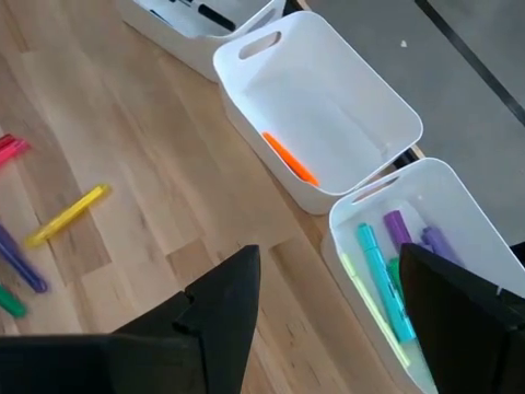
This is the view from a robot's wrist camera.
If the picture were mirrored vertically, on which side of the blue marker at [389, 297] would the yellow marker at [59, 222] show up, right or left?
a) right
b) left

b)

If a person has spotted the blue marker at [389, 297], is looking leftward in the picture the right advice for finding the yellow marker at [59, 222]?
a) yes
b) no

a)

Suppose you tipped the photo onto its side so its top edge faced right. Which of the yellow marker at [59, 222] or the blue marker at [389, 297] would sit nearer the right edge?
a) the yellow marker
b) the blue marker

a)

